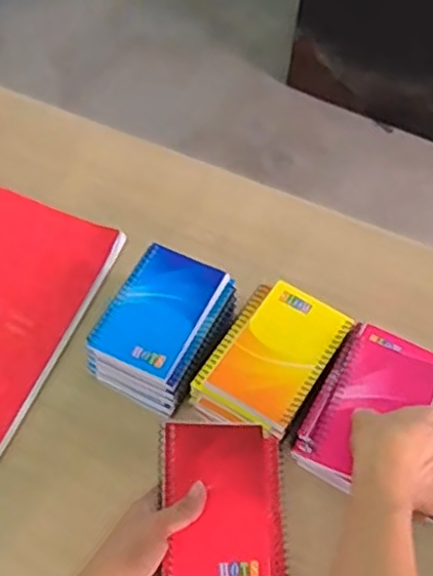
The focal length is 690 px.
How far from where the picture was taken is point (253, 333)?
63.6cm

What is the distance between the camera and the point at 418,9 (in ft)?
6.847

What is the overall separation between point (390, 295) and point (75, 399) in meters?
0.358

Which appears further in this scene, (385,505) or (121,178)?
(121,178)

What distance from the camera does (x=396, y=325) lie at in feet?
2.454

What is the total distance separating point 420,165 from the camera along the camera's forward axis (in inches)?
92.58

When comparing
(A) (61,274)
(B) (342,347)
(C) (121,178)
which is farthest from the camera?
(C) (121,178)

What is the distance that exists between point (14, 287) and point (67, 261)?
5.9cm

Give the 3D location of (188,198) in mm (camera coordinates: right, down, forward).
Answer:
(-31, -97, 783)

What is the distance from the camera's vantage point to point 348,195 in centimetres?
251.8

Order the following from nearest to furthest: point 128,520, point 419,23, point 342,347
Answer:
point 128,520
point 342,347
point 419,23

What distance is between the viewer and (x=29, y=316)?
69.6 cm

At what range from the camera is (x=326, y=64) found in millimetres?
2357

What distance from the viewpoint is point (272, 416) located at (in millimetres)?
591

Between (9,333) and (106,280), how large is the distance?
4.47 inches

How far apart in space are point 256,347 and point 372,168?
6.361 feet

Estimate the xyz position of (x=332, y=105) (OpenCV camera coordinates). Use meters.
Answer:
(0.390, -0.605, 2.425)

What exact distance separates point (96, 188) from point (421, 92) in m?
1.672

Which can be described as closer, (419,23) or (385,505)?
(385,505)

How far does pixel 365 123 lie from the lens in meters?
2.392

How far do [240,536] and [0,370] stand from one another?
0.293 meters

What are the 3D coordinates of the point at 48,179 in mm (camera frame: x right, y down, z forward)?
(-201, -127, 850)

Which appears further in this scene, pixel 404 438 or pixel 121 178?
pixel 121 178
